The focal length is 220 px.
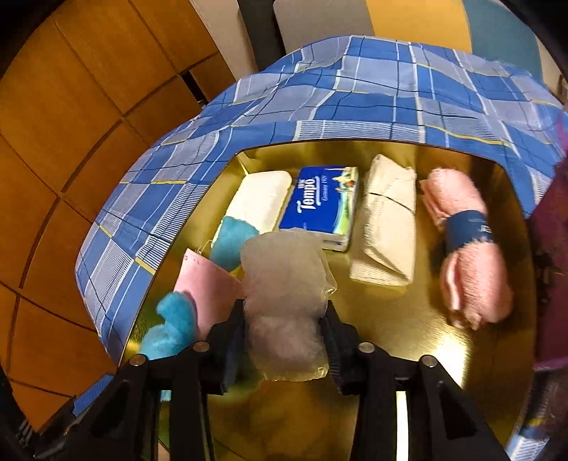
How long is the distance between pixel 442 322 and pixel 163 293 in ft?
0.738

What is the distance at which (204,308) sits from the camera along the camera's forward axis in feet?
0.410

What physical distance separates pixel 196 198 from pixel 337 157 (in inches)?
8.33

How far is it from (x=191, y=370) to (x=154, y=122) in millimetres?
1013

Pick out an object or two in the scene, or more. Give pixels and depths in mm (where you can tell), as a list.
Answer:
- clear bag (286, 284)
- tissue pack (320, 206): 160 mm
- gold tray (408, 330): 123 mm

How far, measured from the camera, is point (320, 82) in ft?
1.188

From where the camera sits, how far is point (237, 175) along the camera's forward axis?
23.4cm

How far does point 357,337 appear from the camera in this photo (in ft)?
0.277

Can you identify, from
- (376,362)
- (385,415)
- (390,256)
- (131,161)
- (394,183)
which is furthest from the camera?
(131,161)

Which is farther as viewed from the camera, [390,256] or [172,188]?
[172,188]

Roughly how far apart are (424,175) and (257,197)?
161 millimetres

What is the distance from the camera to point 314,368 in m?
0.090

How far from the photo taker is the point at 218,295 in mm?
130

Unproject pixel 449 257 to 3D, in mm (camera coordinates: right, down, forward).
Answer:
(110, 6, 112)

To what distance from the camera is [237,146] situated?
12.77 inches

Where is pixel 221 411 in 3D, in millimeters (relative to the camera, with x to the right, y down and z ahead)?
(-49, 131, 134)

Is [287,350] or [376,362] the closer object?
[376,362]

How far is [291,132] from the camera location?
11.18 inches
